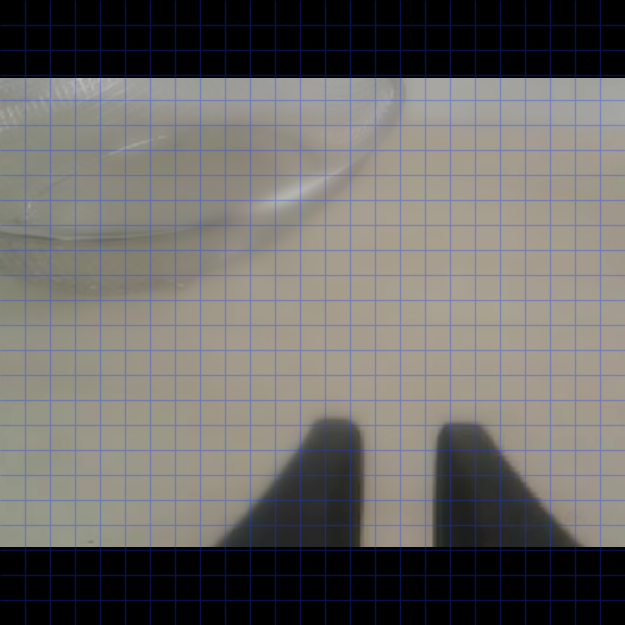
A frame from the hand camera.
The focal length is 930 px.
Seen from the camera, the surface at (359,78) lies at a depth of 24 in.
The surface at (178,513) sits 15 in from the camera.
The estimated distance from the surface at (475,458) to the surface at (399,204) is 20 in.
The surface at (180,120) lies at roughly 25 in from the camera.
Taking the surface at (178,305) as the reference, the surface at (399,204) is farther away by 4 in.
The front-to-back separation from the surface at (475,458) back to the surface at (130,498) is 11 in.
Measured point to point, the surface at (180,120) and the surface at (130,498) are 13 in apart.
